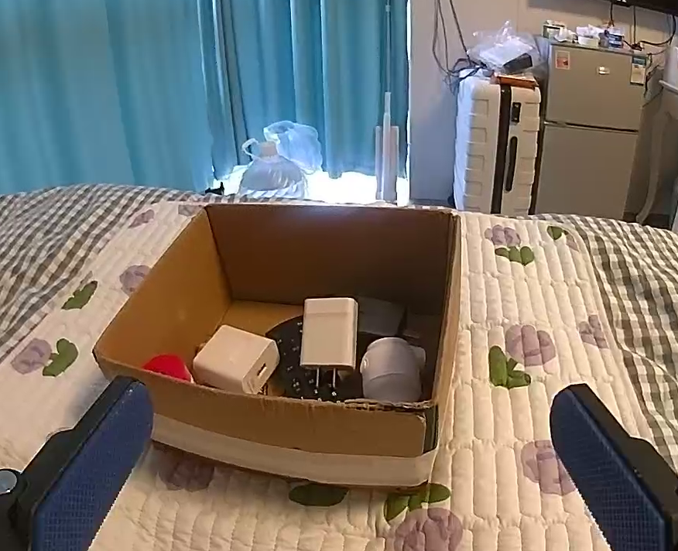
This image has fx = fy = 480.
Q: Is the camera more than 0.3 m away from point (173, 223)? True or false?
A: true
Q: Which sits closer to the camera, point (264, 29) or point (371, 471), in this frame?
A: point (371, 471)
Q: Estimate the camera's range to point (443, 100).
A: 1.96 m
